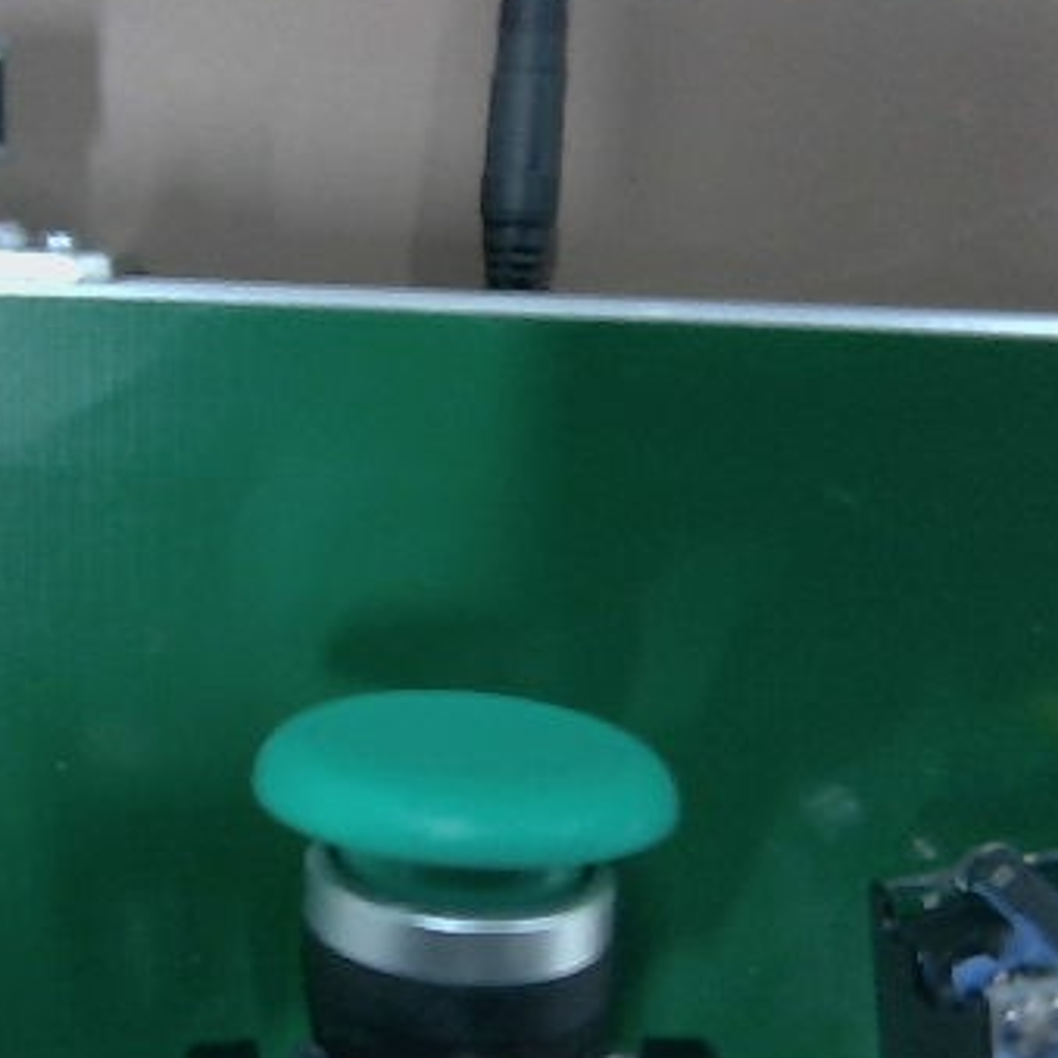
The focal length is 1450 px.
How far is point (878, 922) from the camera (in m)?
0.17
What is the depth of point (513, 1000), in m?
0.13
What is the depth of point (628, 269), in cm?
22.3
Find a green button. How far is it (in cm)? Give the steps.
Location: (466, 781)
Endpoints: (257, 786), (669, 780)
Size in pixels = √((669 − 257)² + (786 − 780)²) = 412 px
Real size ≈ 3.9 cm
Distance from the camera = focal length × real size ÷ size in pixels = 1450 × 3.9 ÷ 412 = 13.7 cm
